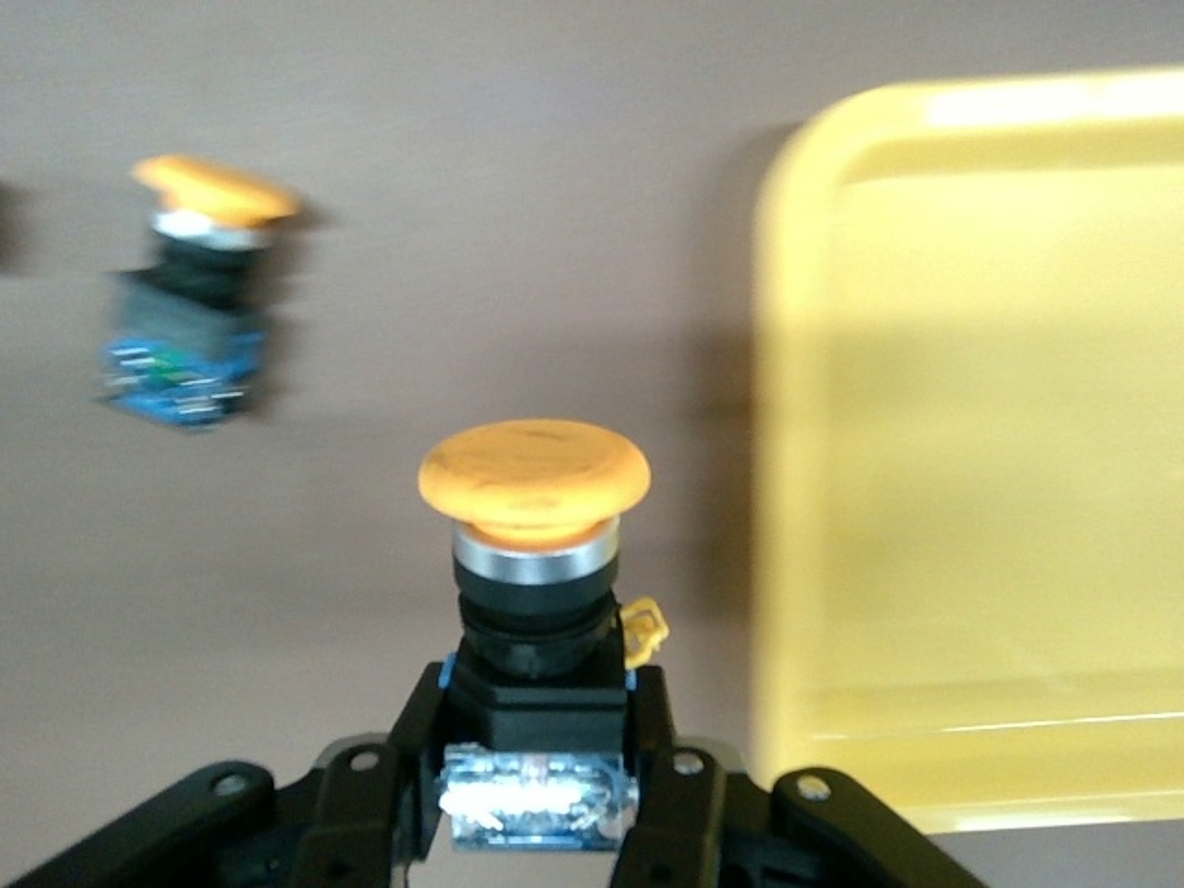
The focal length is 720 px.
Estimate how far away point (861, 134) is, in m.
0.20
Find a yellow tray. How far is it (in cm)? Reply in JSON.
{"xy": [968, 628], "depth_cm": 28.2}
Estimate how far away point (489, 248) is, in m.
0.24
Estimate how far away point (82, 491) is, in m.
0.26
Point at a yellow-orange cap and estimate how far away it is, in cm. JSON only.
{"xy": [531, 481], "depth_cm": 11.8}
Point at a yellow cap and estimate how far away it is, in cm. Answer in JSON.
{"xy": [235, 198], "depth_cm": 20.8}
